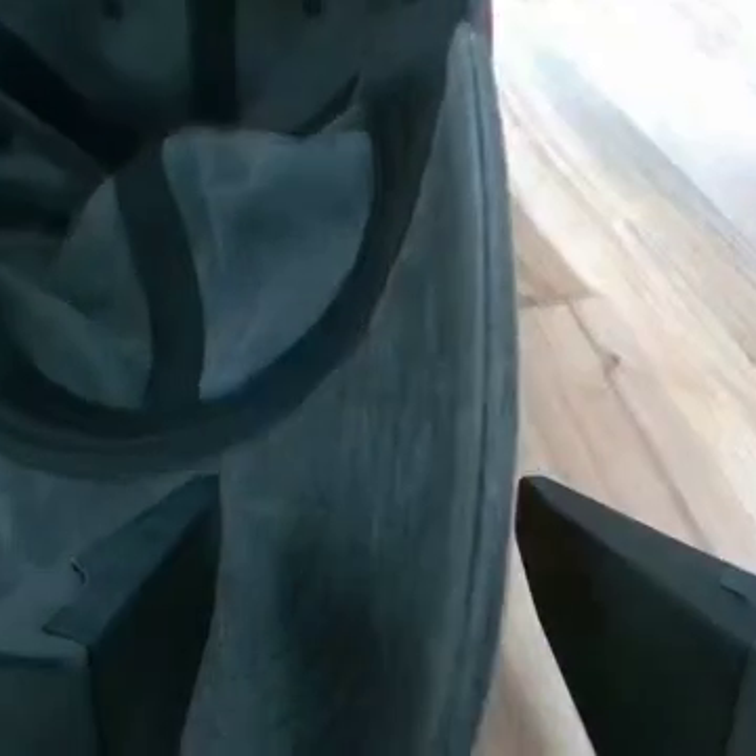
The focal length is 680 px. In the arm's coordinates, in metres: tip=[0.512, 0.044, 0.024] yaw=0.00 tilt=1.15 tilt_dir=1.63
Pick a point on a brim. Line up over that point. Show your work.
Brim: pixel (345, 528)
Going straight down, the gripper lands at: (370, 496)
Error right in the picture ≈ -0.004 m
Error up in the picture ≈ -0.008 m
Picture right, in the arm's axes = (cos(yaw), sin(yaw)) = (cos(0.00), sin(0.00)) = (1.000, 0.000)
Picture up, in the arm's axes = (-sin(yaw), cos(yaw)) = (0.000, 1.000)
Move = error right * picture right + error up * picture up = -0.004 * (1.000, 0.000) + (-0.008) * (0.000, 1.000) = (-0.004, -0.008) m
Target = tip + move = (0.512, 0.044) + (-0.004, -0.008) = (0.508, 0.036) m
Distance to move = sqrt((-0.004)^2 + (-0.008)^2) = 0.009 m
Lined up to begin with (within 0.02 m)? 0.009 < 0.02, so yes
